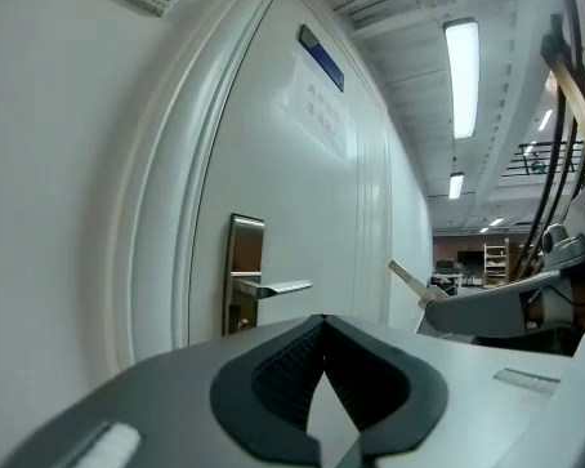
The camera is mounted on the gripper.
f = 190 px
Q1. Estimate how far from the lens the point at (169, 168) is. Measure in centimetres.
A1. 24.4 cm.

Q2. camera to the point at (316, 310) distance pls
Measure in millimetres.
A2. 509 mm.

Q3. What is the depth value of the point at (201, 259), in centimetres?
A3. 29.7 cm.

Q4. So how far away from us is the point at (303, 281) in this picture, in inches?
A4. 14.8 in.

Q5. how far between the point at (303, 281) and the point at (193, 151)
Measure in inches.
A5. 11.6 in.

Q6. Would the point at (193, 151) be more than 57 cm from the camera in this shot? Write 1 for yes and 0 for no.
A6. 0

